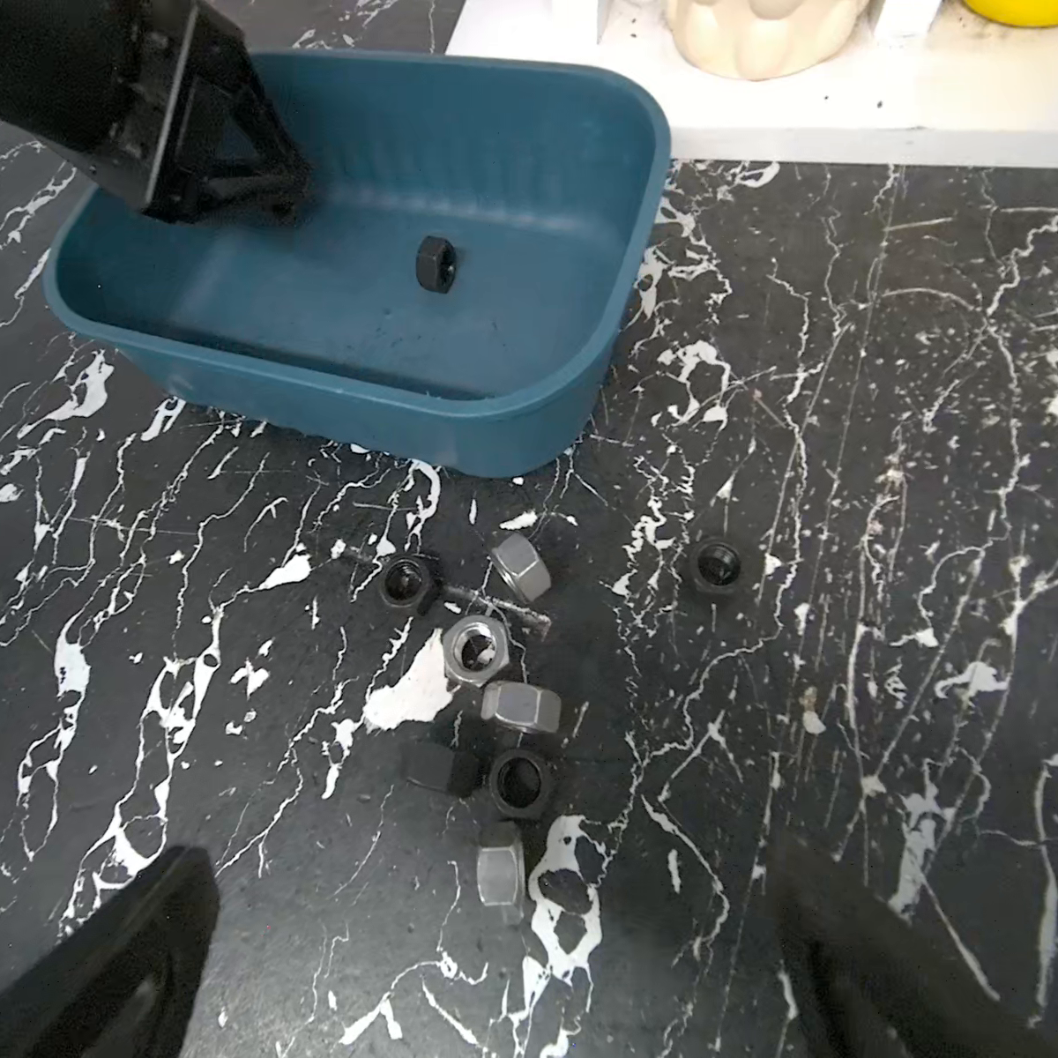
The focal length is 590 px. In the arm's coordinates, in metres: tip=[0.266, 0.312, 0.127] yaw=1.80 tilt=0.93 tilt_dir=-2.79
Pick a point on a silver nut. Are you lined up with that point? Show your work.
Silver nut: pixel (498, 873)
Where the gripper would land if it went straight down: (552, 860)
Offset right in the image ≈ -0.015 m
Offset up in the image ≈ -0.003 m
Image right, in the arm's axes = (cos(yaw), sin(yaw)) = (cos(1.80), sin(1.80)) = (-0.227, 0.974)
Image up, in the arm's axes = (-sin(yaw), cos(yaw)) = (-0.974, -0.227)
Move = offset right × image right + offset up × image up = -0.015 × (-0.227, 0.974) + (-0.003) × (-0.974, -0.227) = (0.006, -0.014) m
New position = tip + move = (0.266, 0.312) + (0.006, -0.014) = (0.272, 0.298) m
Length of the move = √(0.006² + (-0.014)²) = 0.015 m
Lined up (within 0.02 m)? 0.015 < 0.02, so yes
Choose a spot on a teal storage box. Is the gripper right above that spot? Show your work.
Teal storage box: pixel (367, 413)
Where the gripper would land if it went straight down: (552, 860)
Offset right in the image ≈ -0.057 m
Offset up in the image ≈ 0.133 m
Image right, in the arm's axes = (cos(yaw), sin(yaw)) = (cos(1.80), sin(1.80)) = (-0.227, 0.974)
Image up, in the arm's axes = (-sin(yaw), cos(yaw)) = (-0.974, -0.227)
Move = offset right × image right + offset up × image up = -0.057 × (-0.227, 0.974) + 0.133 × (-0.974, -0.227) = (-0.117, -0.086) m
New position = tip + move = (0.266, 0.312) + (-0.117, -0.086) = (0.149, 0.226) m
Length of the move = √((-0.117)² + (-0.086)²) = 0.145 m
Lined up (within 0.02 m)? 0.145 ≥ 0.02, so no
